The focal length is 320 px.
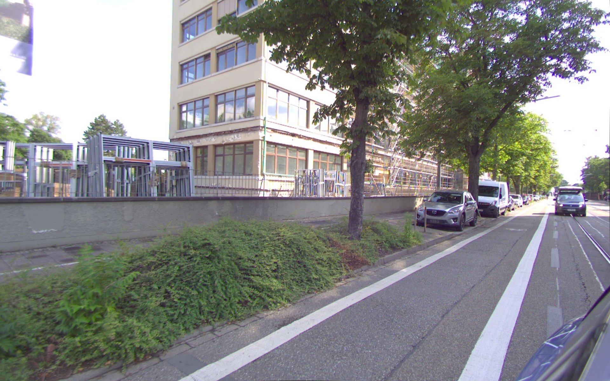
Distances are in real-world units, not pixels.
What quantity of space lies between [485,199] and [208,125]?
2155 cm

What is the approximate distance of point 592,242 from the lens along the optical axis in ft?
32.9

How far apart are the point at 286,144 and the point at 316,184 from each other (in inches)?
189

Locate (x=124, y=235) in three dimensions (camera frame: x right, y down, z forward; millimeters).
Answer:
(-4105, 1094, 7325)

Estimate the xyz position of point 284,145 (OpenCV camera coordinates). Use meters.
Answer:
(-1.31, -3.17, 25.30)

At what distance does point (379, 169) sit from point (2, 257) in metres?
36.4

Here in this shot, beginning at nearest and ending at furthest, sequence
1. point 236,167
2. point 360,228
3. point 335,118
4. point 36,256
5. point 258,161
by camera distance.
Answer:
point 36,256, point 360,228, point 335,118, point 258,161, point 236,167

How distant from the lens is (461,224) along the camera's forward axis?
12859 mm

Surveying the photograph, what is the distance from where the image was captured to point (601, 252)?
8.32 m

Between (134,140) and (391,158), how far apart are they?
3020 cm

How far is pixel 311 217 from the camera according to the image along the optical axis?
1302 cm

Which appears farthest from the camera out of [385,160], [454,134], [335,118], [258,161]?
[385,160]

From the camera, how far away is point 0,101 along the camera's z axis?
78.6 feet

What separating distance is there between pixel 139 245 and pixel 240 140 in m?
17.6

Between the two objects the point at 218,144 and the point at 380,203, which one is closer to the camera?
the point at 380,203

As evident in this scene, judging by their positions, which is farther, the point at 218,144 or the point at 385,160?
the point at 385,160

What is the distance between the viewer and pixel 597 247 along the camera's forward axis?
8.95m

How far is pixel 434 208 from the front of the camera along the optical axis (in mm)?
13035

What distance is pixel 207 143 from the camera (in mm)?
26690

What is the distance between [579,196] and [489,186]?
6624 mm

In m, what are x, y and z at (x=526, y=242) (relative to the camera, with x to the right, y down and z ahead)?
(7.07, 1.66, 9.86)

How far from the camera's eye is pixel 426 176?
173 ft

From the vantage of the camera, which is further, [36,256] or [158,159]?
[158,159]
